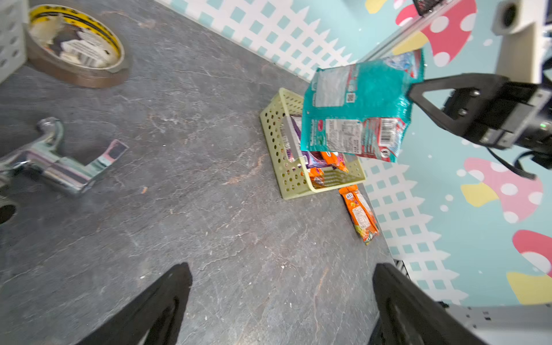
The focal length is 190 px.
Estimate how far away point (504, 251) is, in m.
0.566
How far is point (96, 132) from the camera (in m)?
0.222
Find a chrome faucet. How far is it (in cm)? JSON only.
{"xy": [73, 176], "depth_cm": 17.6}
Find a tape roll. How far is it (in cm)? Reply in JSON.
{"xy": [75, 71], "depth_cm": 21.1}
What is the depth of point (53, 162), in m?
0.172
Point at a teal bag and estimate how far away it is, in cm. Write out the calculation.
Position in the image: (357, 107)
Opposite edges: (305, 92), (411, 106)
Span in pixels = sqrt((411 - 305)^2 + (106 - 92)^2) = 107 px
Actual span: about 15.4 cm
Distance = focal length * actual span / span in pixels = 190 * 15.4 / 107 = 27.3 cm
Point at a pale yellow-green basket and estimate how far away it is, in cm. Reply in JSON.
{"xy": [296, 186], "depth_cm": 36.8}
